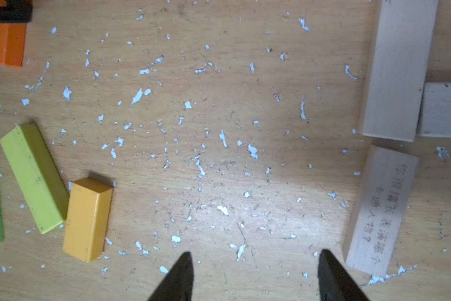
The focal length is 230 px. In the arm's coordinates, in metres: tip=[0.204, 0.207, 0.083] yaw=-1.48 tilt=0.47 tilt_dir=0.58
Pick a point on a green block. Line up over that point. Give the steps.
Green block: pixel (27, 153)
Spot straight below the gripper: (274, 200)
Offset right in the image ≈ -0.215 m
Offset up in the image ≈ 0.026 m
Image right, in the arm's axes = (cos(yaw), sin(yaw)) = (cos(-1.48), sin(-1.48)) = (0.091, -0.996)
Image up, in the arm's axes = (-sin(yaw), cos(yaw)) = (0.996, 0.091)
Move = offset right × image right + offset up × image up = -0.215 × (0.091, -0.996) + 0.026 × (0.996, 0.091) = (0.006, 0.217) m
Goal = tip + move = (0.204, 0.207) + (0.006, 0.217) = (0.210, 0.424) m
Length of the move = √(0.006² + 0.217²) = 0.217 m
Lined up to begin with (within 0.02 m)? 0.217 ≥ 0.02, so no
